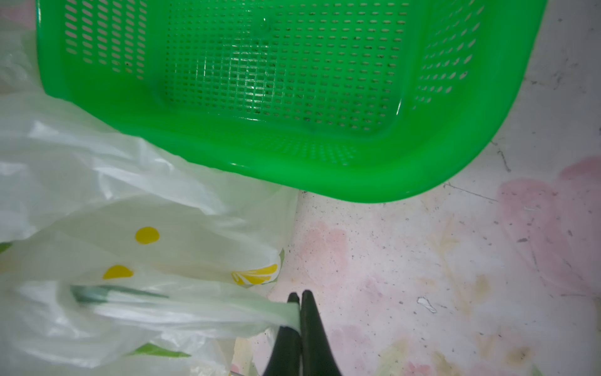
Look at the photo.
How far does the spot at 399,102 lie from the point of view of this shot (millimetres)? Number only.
186

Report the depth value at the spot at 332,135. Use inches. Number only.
8.2

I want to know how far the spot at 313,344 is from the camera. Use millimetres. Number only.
65

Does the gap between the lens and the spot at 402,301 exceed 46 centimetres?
no

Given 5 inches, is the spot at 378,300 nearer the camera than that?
no

